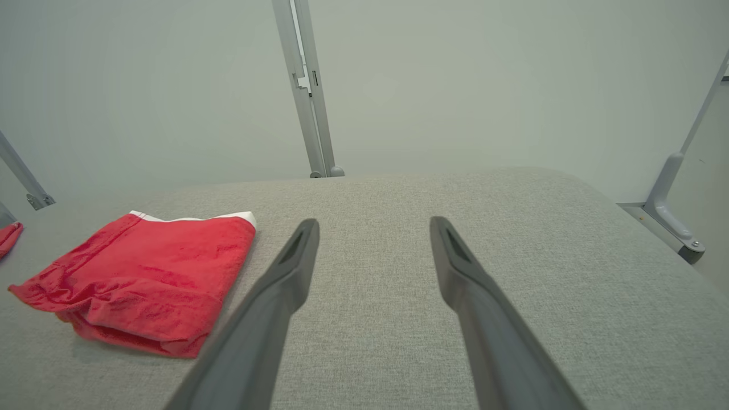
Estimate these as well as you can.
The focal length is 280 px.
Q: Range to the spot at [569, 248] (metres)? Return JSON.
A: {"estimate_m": 0.301}
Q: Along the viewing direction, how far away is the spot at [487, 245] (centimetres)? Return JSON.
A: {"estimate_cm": 31.1}
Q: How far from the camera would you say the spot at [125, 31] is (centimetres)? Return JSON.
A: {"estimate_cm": 64.6}
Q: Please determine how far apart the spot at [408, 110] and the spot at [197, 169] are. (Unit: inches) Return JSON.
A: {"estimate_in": 25.2}
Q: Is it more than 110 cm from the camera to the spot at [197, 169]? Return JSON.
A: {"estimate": false}
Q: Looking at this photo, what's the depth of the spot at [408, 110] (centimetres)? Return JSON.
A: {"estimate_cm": 72.2}
